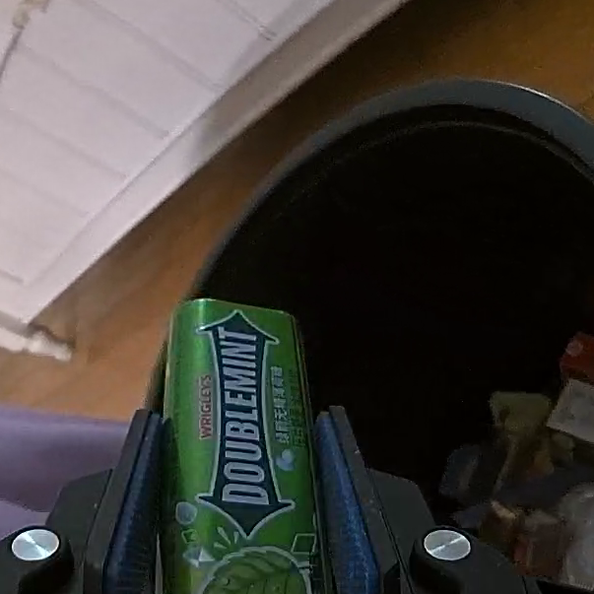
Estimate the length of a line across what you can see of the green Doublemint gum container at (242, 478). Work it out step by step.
Physical span ≈ 2.8 cm
Opposite edges: (161, 504), (314, 486)
Span in pixels = √((314 - 161)² + (504 - 486)²) = 154 px
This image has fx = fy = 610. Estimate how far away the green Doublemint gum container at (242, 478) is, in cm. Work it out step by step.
Distance = focal length · physical span / span in pixels = 610 · 2.8 / 154 = 11.1 cm
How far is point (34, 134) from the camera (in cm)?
101.7
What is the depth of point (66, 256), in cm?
130.2
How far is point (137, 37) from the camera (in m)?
0.88
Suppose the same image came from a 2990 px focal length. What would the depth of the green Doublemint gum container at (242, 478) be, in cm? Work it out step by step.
Distance = focal length · physical span / span in pixels = 2990 · 2.8 / 154 = 54.4 cm
